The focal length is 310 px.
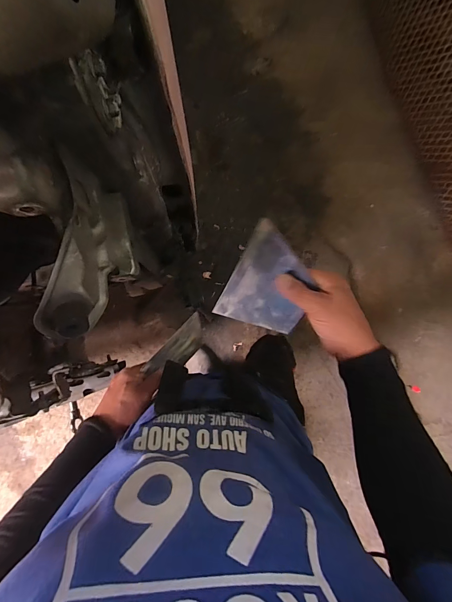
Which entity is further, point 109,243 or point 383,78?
point 383,78

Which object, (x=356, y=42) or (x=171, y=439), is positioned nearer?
(x=171, y=439)

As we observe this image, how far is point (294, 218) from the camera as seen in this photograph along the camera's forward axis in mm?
1187

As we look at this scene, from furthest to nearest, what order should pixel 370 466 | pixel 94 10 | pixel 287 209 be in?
pixel 287 209 → pixel 370 466 → pixel 94 10

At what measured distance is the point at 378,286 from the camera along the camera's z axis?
1.346 m

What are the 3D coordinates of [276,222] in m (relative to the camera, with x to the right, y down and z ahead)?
(0.196, -0.309, 1.226)

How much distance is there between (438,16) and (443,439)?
1.631 meters

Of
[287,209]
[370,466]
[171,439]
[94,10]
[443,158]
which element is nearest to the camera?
[94,10]

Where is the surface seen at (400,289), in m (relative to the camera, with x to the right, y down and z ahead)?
(0.746, -0.049, 1.341)

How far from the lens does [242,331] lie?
1290 millimetres

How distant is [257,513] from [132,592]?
0.286ft

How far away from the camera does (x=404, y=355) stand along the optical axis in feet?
4.293

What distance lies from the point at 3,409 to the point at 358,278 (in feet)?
4.309

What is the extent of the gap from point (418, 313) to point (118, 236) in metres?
1.388

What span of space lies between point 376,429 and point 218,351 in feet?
3.163

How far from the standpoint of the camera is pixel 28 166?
0.554ft

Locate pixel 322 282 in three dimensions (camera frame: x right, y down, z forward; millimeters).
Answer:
(111, -22, 360)

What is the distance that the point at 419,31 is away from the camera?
127.6 cm

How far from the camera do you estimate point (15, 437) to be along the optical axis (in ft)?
4.022

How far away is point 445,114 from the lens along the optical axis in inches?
50.06

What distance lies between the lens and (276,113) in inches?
56.77

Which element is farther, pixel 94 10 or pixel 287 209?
pixel 287 209

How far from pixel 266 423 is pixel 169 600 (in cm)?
18.8
